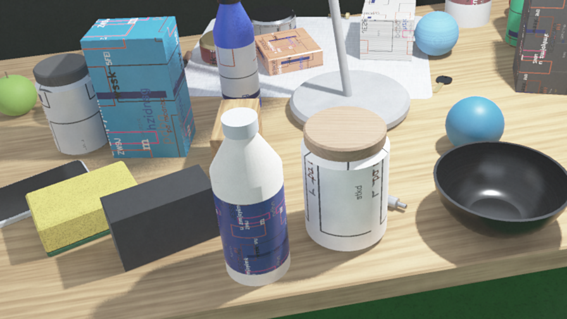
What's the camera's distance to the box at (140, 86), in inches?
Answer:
Around 26.8 inches.
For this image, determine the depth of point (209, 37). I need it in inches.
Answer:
Around 37.4 inches.
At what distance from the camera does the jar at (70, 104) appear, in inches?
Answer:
Around 27.8 inches.
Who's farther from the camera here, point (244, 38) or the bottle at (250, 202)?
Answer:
Point (244, 38).
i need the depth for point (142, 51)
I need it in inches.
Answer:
Around 25.7 inches.
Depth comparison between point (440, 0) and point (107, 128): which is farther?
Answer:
Point (440, 0).
